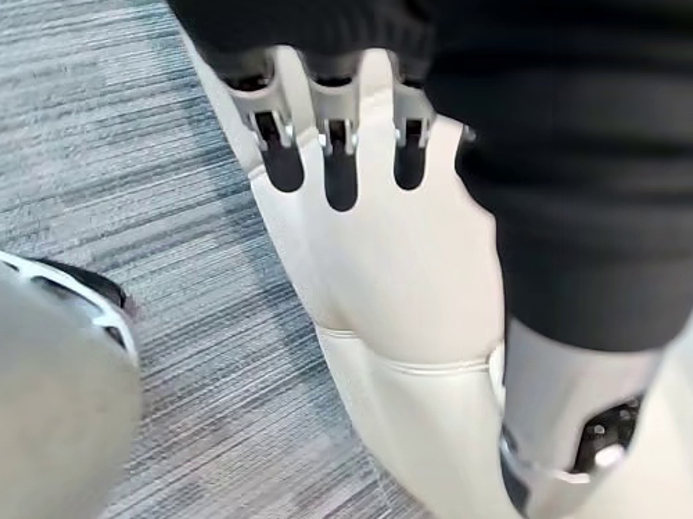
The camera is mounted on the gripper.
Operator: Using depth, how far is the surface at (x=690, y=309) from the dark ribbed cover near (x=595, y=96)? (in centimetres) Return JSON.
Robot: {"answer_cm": 3.6}
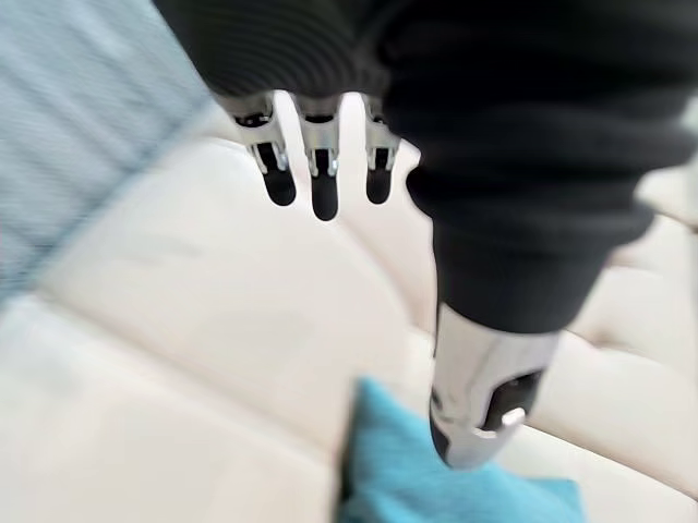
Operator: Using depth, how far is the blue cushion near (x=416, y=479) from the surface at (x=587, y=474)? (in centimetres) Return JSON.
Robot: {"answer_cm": 38.0}
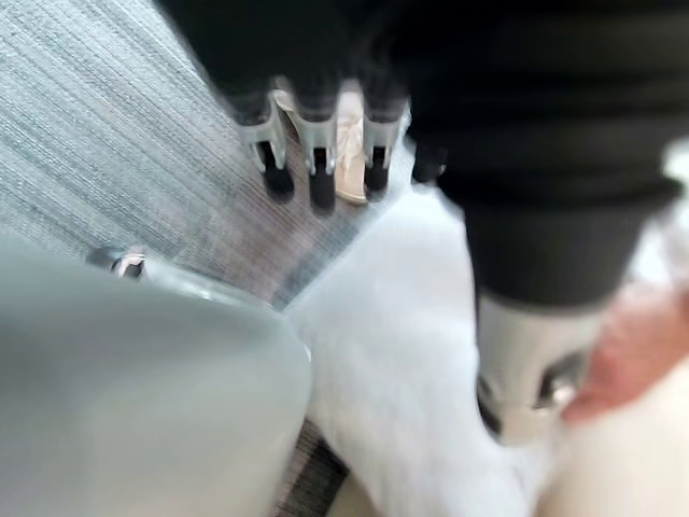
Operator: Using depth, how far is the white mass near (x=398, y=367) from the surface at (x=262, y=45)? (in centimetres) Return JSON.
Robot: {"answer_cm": 26.1}
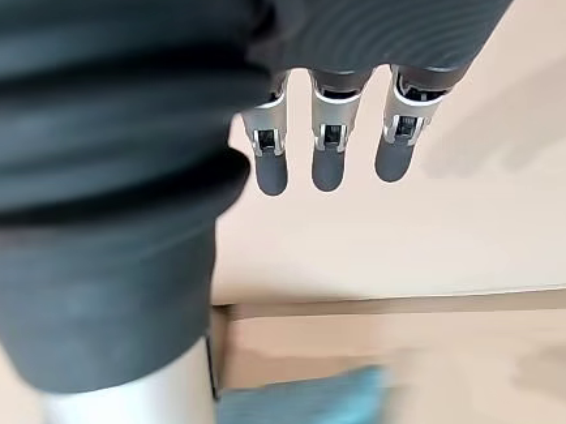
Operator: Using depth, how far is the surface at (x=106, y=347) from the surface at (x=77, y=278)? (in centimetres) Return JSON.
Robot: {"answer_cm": 1.6}
